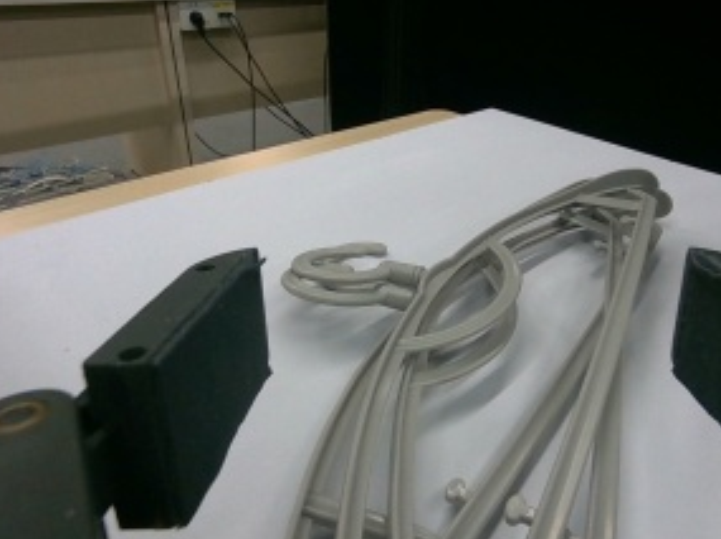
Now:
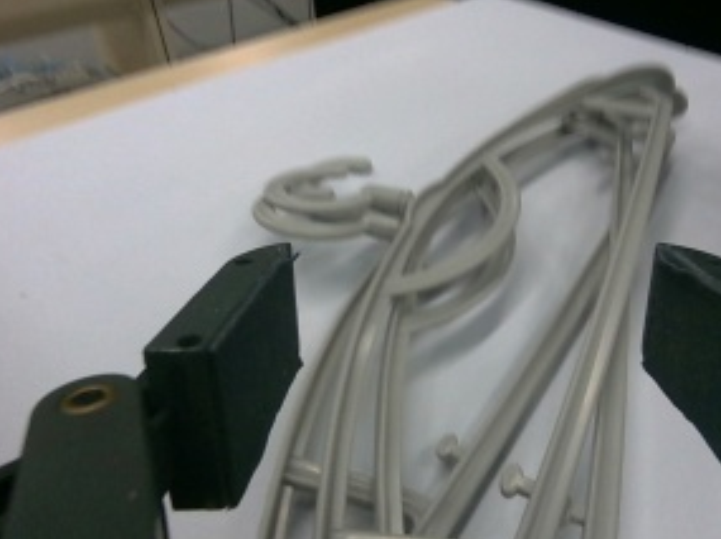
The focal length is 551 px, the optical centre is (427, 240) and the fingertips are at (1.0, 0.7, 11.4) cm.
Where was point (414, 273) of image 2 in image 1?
[426, 334]
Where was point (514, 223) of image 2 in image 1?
[516, 297]
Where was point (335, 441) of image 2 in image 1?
[352, 480]
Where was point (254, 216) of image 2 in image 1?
[282, 284]
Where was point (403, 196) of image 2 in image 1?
[417, 270]
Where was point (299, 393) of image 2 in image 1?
[320, 438]
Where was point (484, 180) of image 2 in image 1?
[489, 262]
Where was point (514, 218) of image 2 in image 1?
[516, 292]
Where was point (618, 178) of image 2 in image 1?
[610, 264]
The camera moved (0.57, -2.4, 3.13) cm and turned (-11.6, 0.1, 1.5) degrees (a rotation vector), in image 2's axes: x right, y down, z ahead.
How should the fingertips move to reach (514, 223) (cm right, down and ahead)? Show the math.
Same point in image 1: (516, 297)
Lens distortion: small
Corrected for the turn = (516, 297) rotated by (11.6, -0.1, -1.5) degrees = (515, 183)
Disparity in y = 183 - 223 = -40 px
Pixels from centre = 183 - 240 = -57 px
Depth = (focal length * move down - pixels from centre * move ahead) / disparity = (551 * (-2.4) - (-57) * 3.13) / (-40) = (-1322.4 - (-178.41)) / (-40) = -1143.99 / (-40) = 28.6 cm
Right of the camera = (x - centre x) * depth / focal length = (514 - 427) * 28.6 / 551 = 4.5 cm
Down from the camera = (y - centre y) * depth / focal length = (223 - 240) * 28.6 / 551 = -0.9 cm
From the fingertips = (right, down, depth) - fingertips = (4.5, -0.9, 28.6) - (1.0, 0.7, 11.4) = (3.5, -1.6, 17.2) cm
Between the fingers? no
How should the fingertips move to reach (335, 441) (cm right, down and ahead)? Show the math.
Same point in image 1: (352, 480)
Lens distortion: small
Corrected for the turn = (352, 480) rotated by (11.6, -0.1, -1.5) degrees = (360, 358)
Disparity in y = 358 - 441 = -83 px
Pixels from centre = 358 - 240 = 118 px
Depth = (focal length * move down - pixels from centre * move ahead) / disparity = (551 * (-2.4) - 118 * 3.13) / (-83) = (-1322.4 - 369.34) / (-83) = -1691.74 / (-83) = 20.4 cm
Right of the camera = (x - centre x) * depth / focal length = (335 - 427) * 20.4 / 551 = -3.4 cm
Down from the camera = (y - centre y) * depth / focal length = (441 - 240) * 20.4 / 551 = 7.4 cm
From the fingertips = (right, down, depth) - fingertips = (-3.4, 7.4, 20.4) - (1.0, 0.7, 11.4) = (-4.4, 6.7, 9.0) cm
Between the fingers? no
